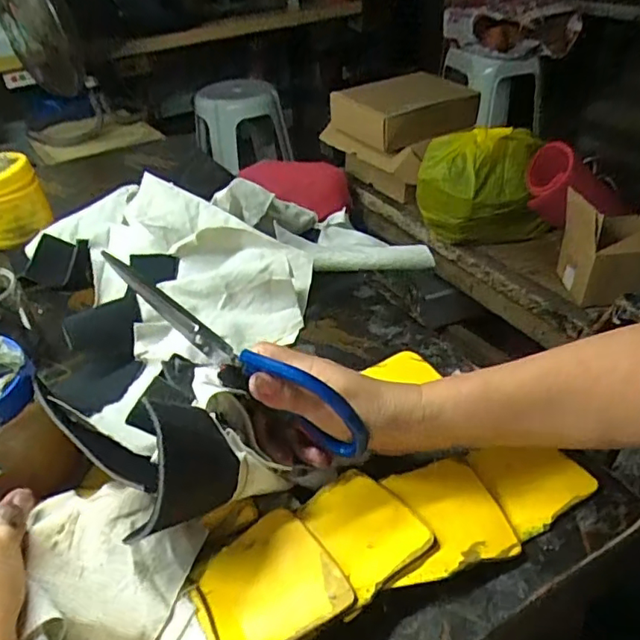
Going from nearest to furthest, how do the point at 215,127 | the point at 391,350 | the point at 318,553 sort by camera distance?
1. the point at 318,553
2. the point at 391,350
3. the point at 215,127

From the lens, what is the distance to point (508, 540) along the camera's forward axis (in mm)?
336

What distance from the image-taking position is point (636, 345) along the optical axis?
33.6 cm

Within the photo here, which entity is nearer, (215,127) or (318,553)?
(318,553)

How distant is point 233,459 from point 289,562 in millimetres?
70

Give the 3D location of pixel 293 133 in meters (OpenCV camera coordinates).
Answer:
(-0.110, -0.793, 2.534)

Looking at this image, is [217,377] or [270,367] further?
[217,377]

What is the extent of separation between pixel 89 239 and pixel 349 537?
47.4 centimetres

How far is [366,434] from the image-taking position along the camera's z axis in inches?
13.47

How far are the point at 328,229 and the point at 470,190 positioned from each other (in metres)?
0.519

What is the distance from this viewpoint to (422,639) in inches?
11.90

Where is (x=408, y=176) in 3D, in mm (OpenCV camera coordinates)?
(191, -302, 1237)

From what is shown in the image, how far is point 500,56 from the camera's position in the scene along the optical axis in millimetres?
1880

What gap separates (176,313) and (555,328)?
0.844 metres

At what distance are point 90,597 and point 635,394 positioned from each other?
0.336 metres

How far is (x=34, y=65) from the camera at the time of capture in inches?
71.87

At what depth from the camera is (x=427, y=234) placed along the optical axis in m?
1.257

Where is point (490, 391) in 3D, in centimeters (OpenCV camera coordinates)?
(10.7, 4.5, 34.5)

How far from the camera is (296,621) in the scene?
0.961 ft

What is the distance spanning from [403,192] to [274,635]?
3.717 ft

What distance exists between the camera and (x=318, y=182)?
4.956ft

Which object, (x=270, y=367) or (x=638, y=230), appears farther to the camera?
(x=638, y=230)

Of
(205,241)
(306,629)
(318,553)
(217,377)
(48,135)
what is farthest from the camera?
(48,135)
